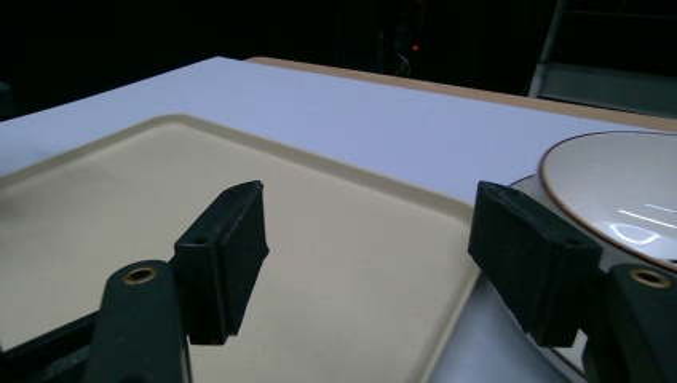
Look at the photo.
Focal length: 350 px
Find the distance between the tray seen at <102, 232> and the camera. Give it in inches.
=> It's about 9.9 inches away.
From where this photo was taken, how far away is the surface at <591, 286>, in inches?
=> I'd estimate 2.7 inches.
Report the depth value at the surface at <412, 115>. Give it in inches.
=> It's about 15.6 inches away.
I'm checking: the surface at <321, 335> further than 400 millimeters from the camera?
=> No
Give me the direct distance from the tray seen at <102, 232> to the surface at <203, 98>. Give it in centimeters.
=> About 26.8 centimeters.
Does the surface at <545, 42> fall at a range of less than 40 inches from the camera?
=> No
